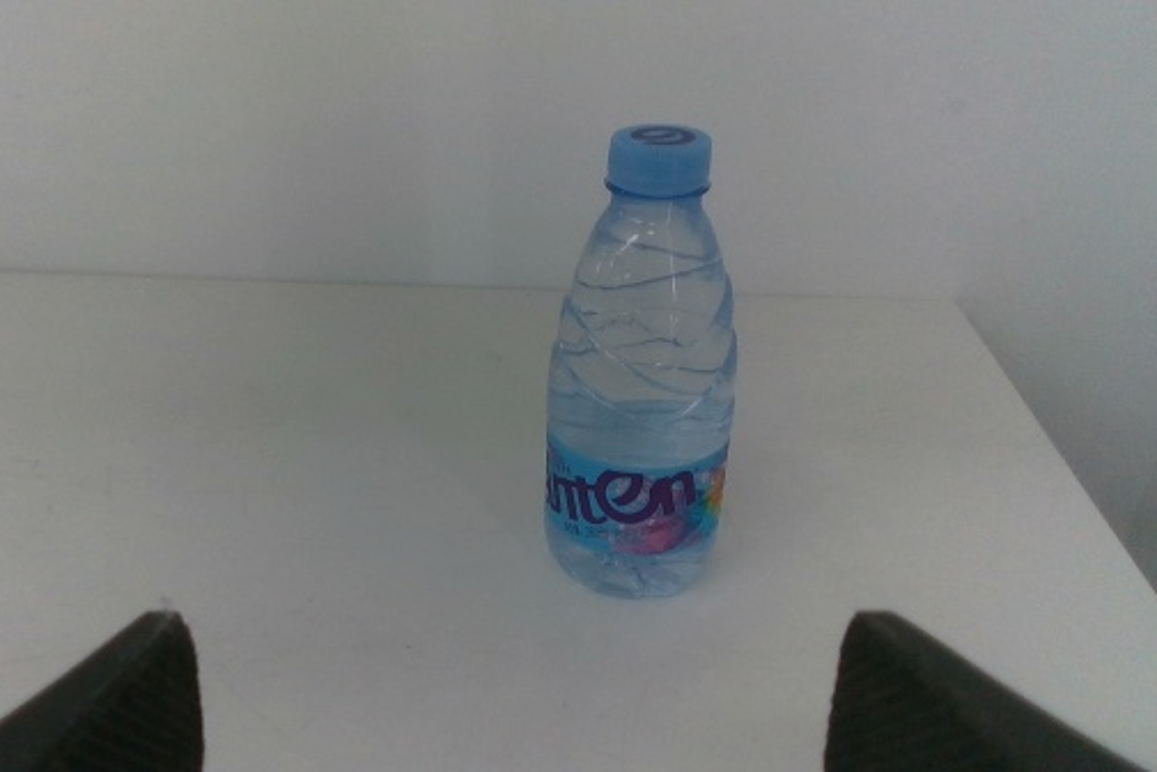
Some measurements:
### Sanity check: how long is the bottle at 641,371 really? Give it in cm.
16.5

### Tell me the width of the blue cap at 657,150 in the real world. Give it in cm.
2.9

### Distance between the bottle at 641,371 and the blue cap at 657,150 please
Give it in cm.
7.1

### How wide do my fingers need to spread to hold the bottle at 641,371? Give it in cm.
6.2

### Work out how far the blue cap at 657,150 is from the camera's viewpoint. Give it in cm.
31.1

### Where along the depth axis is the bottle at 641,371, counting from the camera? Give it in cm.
33.9

